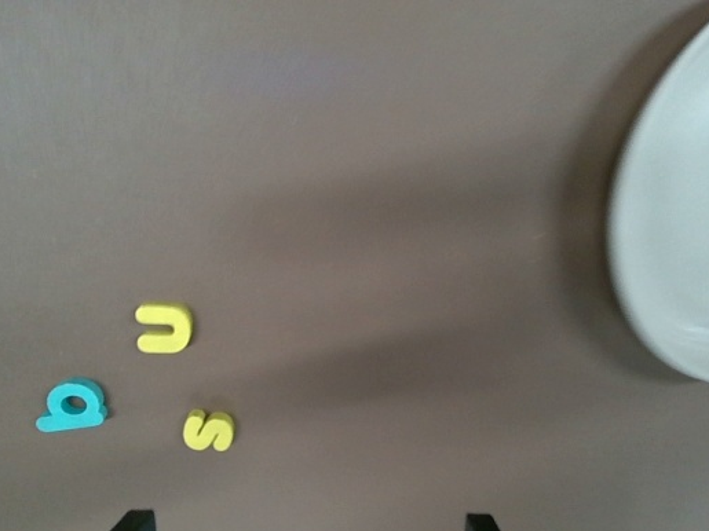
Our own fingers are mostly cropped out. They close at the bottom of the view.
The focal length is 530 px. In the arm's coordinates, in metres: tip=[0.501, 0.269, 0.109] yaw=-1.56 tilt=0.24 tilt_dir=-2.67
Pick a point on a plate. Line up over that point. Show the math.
Plate: at (697, 241)
Going straight down, the gripper lands at: (302, 375)
Offset right in the picture ≈ 0.201 m
Offset up in the picture ≈ 0.066 m
Picture right, in the arm's axes = (cos(yaw), sin(yaw)) = (cos(-1.56), sin(-1.56)) = (0.011, -1.000)
Picture up, in the arm's axes = (-sin(yaw), cos(yaw)) = (1.000, 0.011)
Move = offset right × picture right + offset up × picture up = 0.201 × (0.011, -1.000) + 0.066 × (1.000, 0.011) = (0.068, -0.200) m
Goal = tip + move = (0.501, 0.269) + (0.068, -0.200) = (0.569, 0.069) m
Distance to move = √(0.068² + (-0.200)²) = 0.211 m
Lined up before the move (within 0.02 m)? 0.211 ≥ 0.02, so no
